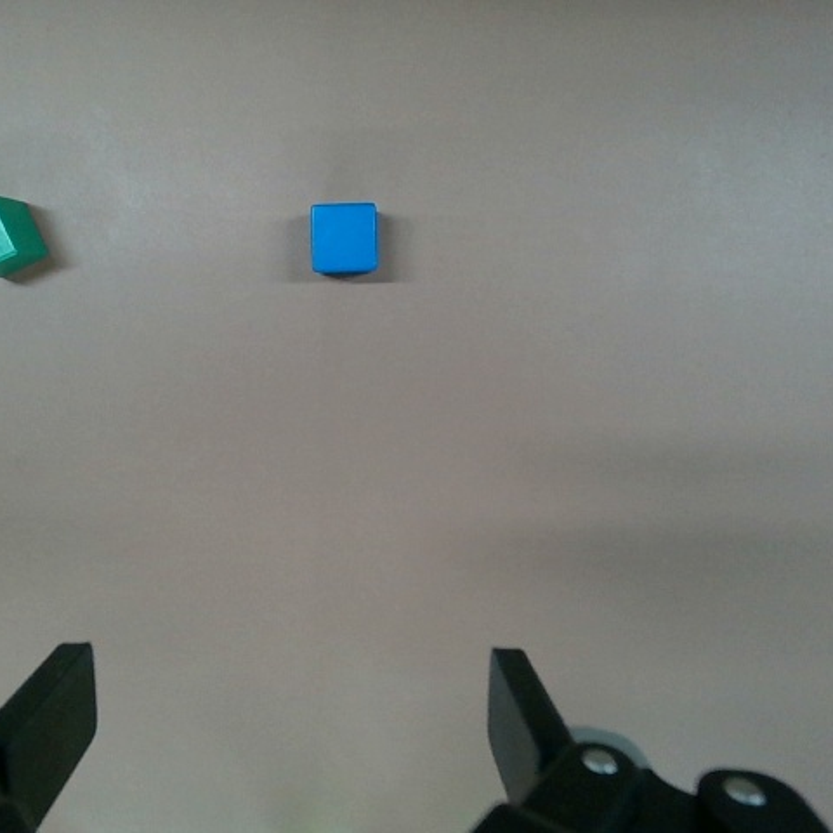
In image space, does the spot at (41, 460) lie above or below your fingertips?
above
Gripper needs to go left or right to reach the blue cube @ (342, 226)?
right
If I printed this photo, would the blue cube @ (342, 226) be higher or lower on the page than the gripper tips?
higher
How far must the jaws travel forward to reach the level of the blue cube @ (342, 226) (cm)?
35.4
